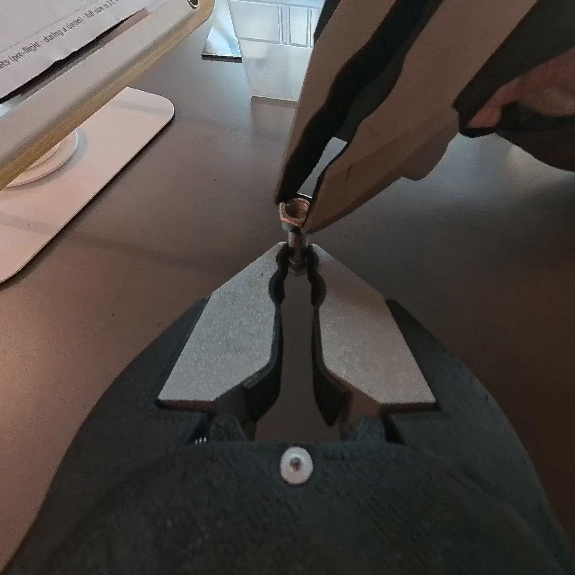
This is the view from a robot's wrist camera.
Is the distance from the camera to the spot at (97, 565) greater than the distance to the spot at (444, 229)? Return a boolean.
False

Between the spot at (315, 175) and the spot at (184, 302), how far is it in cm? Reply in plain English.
The real-world distance between the spot at (184, 302) and the spot at (315, 175) is approximately 15.3 cm.

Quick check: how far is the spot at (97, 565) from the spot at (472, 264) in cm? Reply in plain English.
The estimated distance from the spot at (472, 264) to the spot at (97, 565) is 22.2 cm.

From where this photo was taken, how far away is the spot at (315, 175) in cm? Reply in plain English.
The camera is separated from the spot at (315, 175) by 23.9 cm.

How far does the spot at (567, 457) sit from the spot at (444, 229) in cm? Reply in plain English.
Between the spot at (444, 229) and the spot at (567, 457), the distance is 14.6 cm.

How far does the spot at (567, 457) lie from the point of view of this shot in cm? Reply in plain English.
The spot at (567, 457) has a depth from the camera of 14.1 cm.

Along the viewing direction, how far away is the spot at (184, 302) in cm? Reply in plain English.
From the lens, the spot at (184, 302) is about 18.4 cm away.

